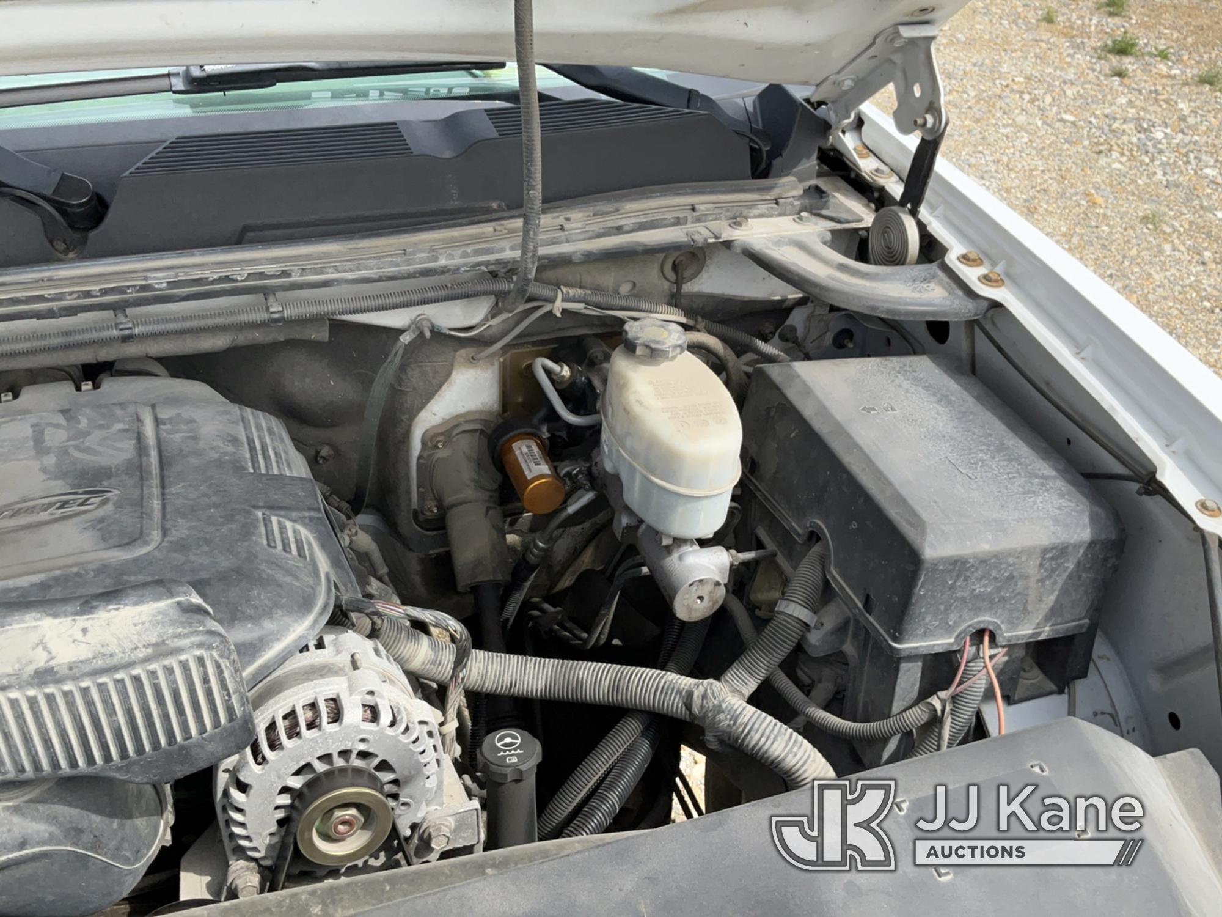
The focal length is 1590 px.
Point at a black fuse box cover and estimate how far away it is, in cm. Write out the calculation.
Position in the image: (930, 502)
Edges: (750, 389), (1095, 605)
Size in the image = sqrt((1095 - 750)^2 + (605 - 389)^2) = 407 px
Actual size ≈ 31.2 cm
Depth = focal length * actual size / size in the image = 1590 * 31.2 / 407 = 121.9 cm
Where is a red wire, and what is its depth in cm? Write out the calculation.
Position in the image: (995, 687)
Edges: (985, 631), (1003, 733)
Size in the image = sqrt((1003 - 985)^2 + (733 - 631)^2) = 104 px
Actual size ≈ 7.6 cm
Depth = focal length * actual size / size in the image = 1590 * 7.6 / 104 = 116.2 cm
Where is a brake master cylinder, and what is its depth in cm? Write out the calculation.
Position in the image: (672, 460)
Edges: (647, 318), (696, 618)
Size in the image = sqrt((696 - 647)^2 + (618 - 318)^2) = 304 px
Actual size ≈ 24.0 cm
Depth = focal length * actual size / size in the image = 1590 * 24.0 / 304 = 125.5 cm
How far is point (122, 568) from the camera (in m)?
1.07
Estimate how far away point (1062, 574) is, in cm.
119.7
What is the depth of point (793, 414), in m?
1.29
